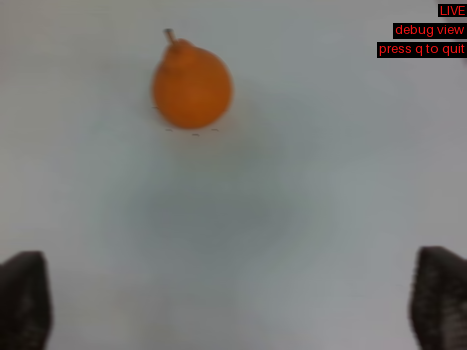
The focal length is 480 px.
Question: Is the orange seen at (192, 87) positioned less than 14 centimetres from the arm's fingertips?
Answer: no

